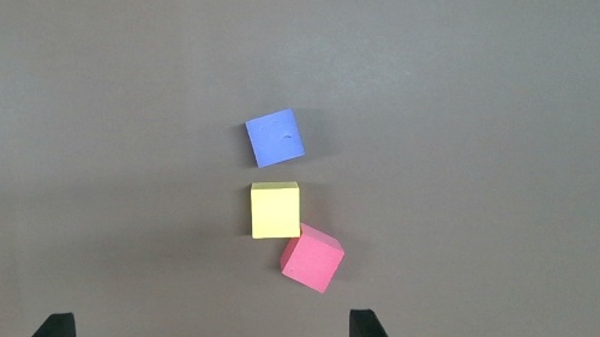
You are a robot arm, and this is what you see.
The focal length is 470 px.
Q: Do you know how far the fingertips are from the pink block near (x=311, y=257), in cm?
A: roughly 43.9 cm
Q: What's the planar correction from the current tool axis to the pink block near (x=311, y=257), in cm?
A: 9.9 cm to the right; 12.3 cm down
